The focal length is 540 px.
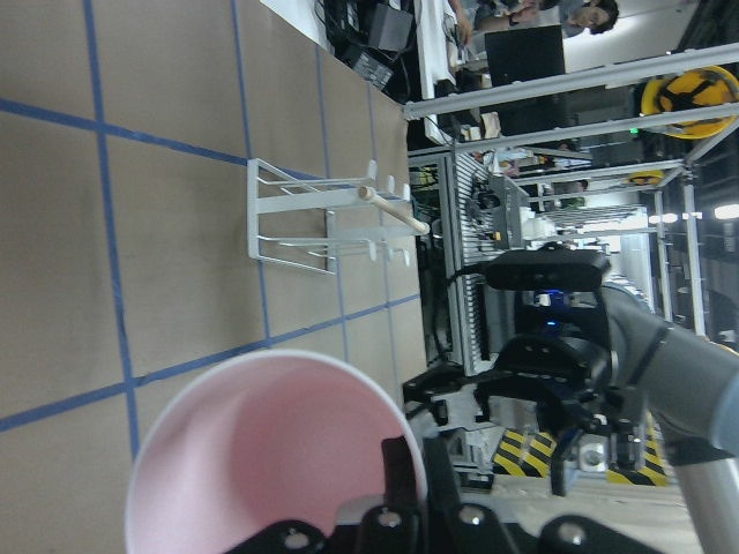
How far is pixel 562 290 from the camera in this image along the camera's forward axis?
15.01 inches

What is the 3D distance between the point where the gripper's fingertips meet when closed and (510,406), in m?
0.238

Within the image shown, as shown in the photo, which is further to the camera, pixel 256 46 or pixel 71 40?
pixel 256 46

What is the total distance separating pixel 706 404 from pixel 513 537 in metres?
0.336

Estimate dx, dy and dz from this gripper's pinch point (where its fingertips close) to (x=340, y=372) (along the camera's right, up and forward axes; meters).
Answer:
(-0.023, 0.028, 0.012)

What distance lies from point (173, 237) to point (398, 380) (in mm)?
577

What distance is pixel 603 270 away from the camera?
1.197ft

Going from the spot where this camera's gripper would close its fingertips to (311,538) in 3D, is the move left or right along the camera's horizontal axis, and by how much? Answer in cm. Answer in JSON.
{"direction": "left", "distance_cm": 2.5}

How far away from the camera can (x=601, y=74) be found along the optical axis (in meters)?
1.093

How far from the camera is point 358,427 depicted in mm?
206

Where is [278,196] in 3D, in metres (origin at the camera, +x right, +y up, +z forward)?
(-0.121, 0.106, 0.689)

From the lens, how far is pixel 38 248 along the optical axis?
0.424 meters

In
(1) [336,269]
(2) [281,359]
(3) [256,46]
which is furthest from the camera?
(1) [336,269]

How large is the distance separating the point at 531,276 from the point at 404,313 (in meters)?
0.685

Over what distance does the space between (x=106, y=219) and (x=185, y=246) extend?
0.093 metres

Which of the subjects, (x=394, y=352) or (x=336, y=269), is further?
(x=394, y=352)

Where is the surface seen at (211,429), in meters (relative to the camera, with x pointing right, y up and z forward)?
(-0.056, -0.053, 0.187)

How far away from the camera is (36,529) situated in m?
0.406

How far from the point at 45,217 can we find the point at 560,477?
42.5cm

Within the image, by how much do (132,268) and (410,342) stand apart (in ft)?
2.171

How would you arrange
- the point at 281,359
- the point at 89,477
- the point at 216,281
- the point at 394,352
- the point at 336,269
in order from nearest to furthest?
the point at 281,359 < the point at 89,477 < the point at 216,281 < the point at 336,269 < the point at 394,352

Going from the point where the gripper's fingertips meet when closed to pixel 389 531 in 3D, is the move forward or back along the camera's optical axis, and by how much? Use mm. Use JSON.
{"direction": "back", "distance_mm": 52}

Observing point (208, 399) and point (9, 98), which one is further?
point (9, 98)

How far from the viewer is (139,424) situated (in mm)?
495

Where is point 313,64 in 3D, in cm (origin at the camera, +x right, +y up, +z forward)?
(-9.2, 33.3, 82.9)

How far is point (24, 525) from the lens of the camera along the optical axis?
1.308 feet

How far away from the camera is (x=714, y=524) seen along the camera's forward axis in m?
0.406
